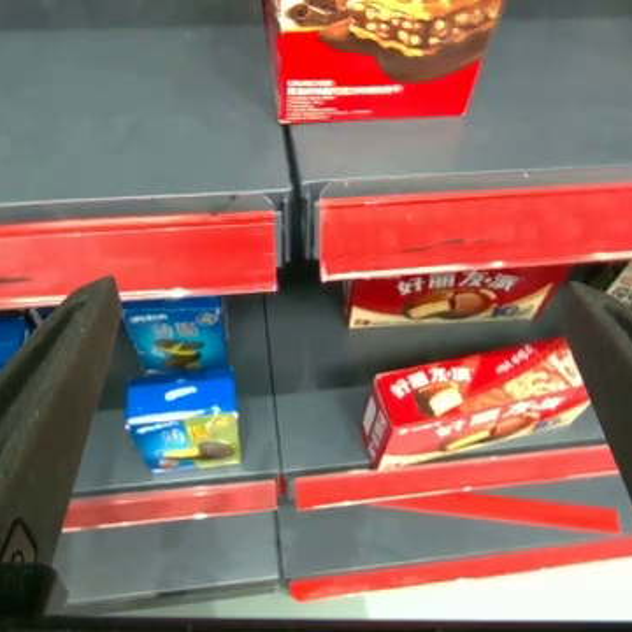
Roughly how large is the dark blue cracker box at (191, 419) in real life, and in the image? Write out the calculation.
Actual size ≈ 10.2 cm
Edge pixels: (127, 427), (237, 415)
Size in pixels = √((237 - 127)² + (427 - 415)²) = 111 px
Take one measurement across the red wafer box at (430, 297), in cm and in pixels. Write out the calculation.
Actual size ≈ 26.6 cm
Edge pixels: (346, 302), (553, 291)
Size in pixels = √((553 - 346)² + (302 - 291)²) = 207 px
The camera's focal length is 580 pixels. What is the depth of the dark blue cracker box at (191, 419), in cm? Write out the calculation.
Distance = focal length · actual size / size in pixels = 580 · 10.2 / 111 = 53.3 cm
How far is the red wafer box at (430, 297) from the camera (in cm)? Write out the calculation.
Distance = focal length · actual size / size in pixels = 580 · 26.6 / 207 = 74.5 cm
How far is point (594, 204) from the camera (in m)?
0.285
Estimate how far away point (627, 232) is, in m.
0.297
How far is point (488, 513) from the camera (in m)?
1.012
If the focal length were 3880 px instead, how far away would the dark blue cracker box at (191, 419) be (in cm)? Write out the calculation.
Distance = focal length · actual size / size in pixels = 3880 · 10.2 / 111 = 356.5 cm
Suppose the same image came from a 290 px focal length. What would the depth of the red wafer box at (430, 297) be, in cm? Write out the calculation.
Distance = focal length · actual size / size in pixels = 290 · 26.6 / 207 = 37.3 cm
